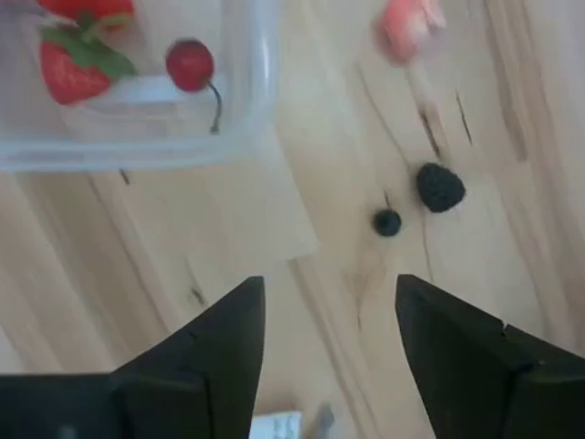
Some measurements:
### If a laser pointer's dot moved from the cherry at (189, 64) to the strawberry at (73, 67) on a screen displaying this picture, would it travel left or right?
left

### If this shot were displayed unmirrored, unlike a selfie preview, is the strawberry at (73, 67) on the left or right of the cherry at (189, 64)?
left

